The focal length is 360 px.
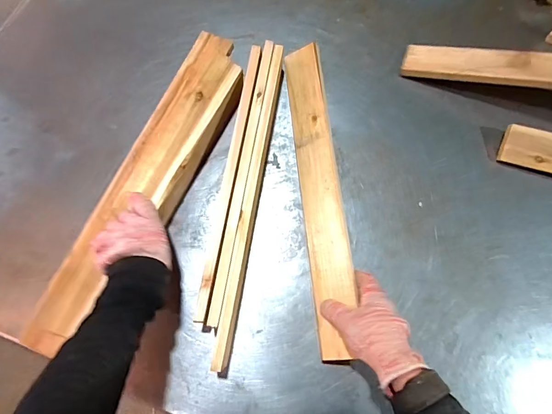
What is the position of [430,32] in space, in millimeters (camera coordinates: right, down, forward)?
(290, -326, 670)

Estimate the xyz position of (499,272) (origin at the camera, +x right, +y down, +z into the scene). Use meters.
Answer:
(0.333, 0.098, 0.532)

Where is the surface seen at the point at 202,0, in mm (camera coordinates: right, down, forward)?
(-137, -385, 668)

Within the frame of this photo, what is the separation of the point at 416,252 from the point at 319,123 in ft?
0.807

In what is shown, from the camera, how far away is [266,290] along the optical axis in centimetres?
53.2

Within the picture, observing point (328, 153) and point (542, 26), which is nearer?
point (328, 153)

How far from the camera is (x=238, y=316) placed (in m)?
0.521

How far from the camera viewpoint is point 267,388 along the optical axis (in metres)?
0.492

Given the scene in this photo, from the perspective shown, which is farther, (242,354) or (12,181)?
(12,181)

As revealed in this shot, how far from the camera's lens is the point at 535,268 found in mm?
536

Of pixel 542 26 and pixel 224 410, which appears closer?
pixel 224 410

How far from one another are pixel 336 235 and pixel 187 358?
27.2cm

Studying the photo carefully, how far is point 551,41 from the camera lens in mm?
644

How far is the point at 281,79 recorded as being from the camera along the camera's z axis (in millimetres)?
621

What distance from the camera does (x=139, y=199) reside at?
48.5 centimetres

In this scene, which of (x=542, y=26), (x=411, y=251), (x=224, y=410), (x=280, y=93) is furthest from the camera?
(x=542, y=26)

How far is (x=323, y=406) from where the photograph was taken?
484 mm

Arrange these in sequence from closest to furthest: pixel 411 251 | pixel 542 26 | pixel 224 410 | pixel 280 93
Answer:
pixel 224 410
pixel 411 251
pixel 280 93
pixel 542 26

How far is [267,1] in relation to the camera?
0.662 m

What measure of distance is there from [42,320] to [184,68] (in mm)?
438

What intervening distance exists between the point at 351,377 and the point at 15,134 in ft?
2.085

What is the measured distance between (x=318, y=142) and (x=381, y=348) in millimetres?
303

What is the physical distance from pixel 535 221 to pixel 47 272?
73.8cm
